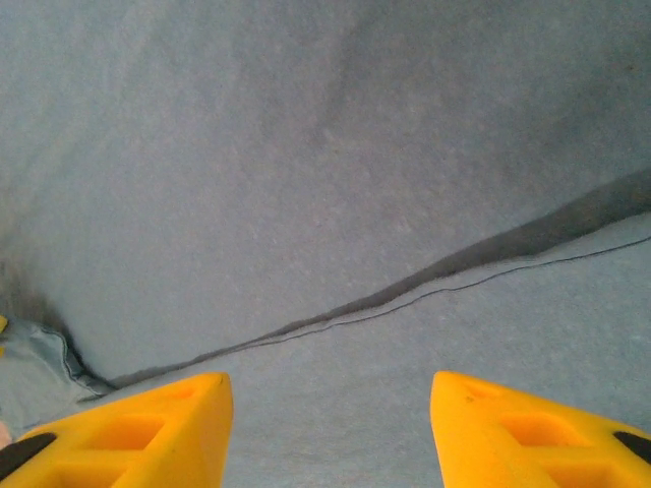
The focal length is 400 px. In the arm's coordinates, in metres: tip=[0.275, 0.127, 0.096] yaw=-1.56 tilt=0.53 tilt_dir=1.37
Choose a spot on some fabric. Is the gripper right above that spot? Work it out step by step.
Fabric: at (227, 168)
Spot straight below the gripper: (430, 268)
Gap right in the image ≈ -0.101 m
Gap up in the image ≈ 0.032 m
Image right, in the arm's axes = (cos(yaw), sin(yaw)) = (cos(-1.56), sin(-1.56)) = (0.011, -1.000)
Image up, in the arm's axes = (-sin(yaw), cos(yaw)) = (1.000, 0.011)
Move = gap right × image right + gap up × image up = -0.101 × (0.011, -1.000) + 0.032 × (1.000, 0.011) = (0.031, 0.101) m
Goal = tip + move = (0.275, 0.127) + (0.031, 0.101) = (0.306, 0.228) m
Length of the move = √(0.031² + 0.101²) = 0.106 m
Lined up (within 0.02 m)? 0.106 ≥ 0.02, so no
